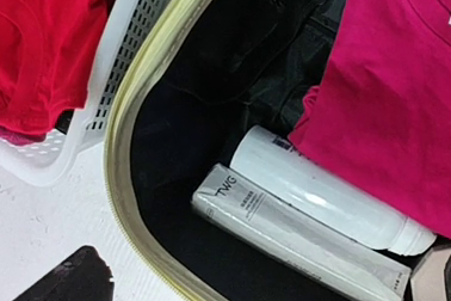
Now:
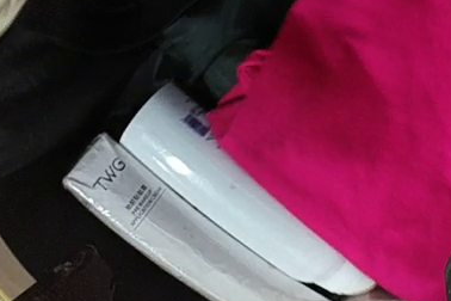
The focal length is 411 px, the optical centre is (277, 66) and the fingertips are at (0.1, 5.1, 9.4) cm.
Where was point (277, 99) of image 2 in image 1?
[331, 111]
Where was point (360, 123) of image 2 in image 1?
[388, 115]
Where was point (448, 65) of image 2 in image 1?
[436, 66]
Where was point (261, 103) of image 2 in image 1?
[322, 116]
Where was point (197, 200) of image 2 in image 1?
[289, 197]
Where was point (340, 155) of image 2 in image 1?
[381, 138]
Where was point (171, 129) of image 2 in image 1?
[264, 150]
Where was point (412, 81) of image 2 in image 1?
[415, 82]
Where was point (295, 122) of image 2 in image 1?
[346, 123]
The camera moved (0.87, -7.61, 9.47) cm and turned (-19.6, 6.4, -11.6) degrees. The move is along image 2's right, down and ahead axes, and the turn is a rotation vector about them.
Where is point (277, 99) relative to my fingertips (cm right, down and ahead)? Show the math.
Same point in image 1: (331, 111)
Lens distortion: small
Corrected for the turn = (331, 111) rotated by (19.6, -6.4, 11.6) degrees = (289, -25)
Parallax in y = -25 - 99 = -124 px
Pixels from centre = -25 - 66 = -91 px
Depth = (focal length × move down - pixels from centre × move ahead) / parallax = (411 × (-7.61) - (-91) × 9.47) / (-124) = (-3127.71 - (-861.77)) / (-124) = -2265.94 / (-124) = 18.3 cm
Right of the camera = (x - centre x) × depth / focal length = (277 - 277) × 18.3 / 411 = 0.0 cm
Down from the camera = (y - centre y) × depth / focal length = (99 - 66) × 18.3 / 411 = 1.5 cm
From the fingertips = (right, down, depth) - fingertips = (0.0, 1.5, 18.3) - (0.1, 5.1, 9.4) = (-0.1, -3.6, 8.9) cm
Is that point where the fingertips would close? no
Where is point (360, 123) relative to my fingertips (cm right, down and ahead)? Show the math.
Same point in image 1: (388, 115)
Lens distortion: small
Corrected for the turn = (388, 115) rotated by (19.6, -6.4, 11.6) degrees = (343, -9)
Parallax in y = -9 - 123 = -132 px
Pixels from centre = -9 - 66 = -75 px
Depth = (focal length × move down - pixels from centre × move ahead) / parallax = (411 × (-7.61) - (-75) × 9.47) / (-132) = (-3127.71 - (-710.25)) / (-132) = -2417.46 / (-132) = 18.3 cm
Right of the camera = (x - centre x) × depth / focal length = (360 - 277) × 18.3 / 411 = 3.7 cm
Down from the camera = (y - centre y) × depth / focal length = (123 - 66) × 18.3 / 411 = 2.5 cm
From the fingertips = (right, down, depth) - fingertips = (3.7, 2.5, 18.3) - (0.1, 5.1, 9.4) = (3.6, -2.6, 8.9) cm
Is that point where the fingertips would close? no
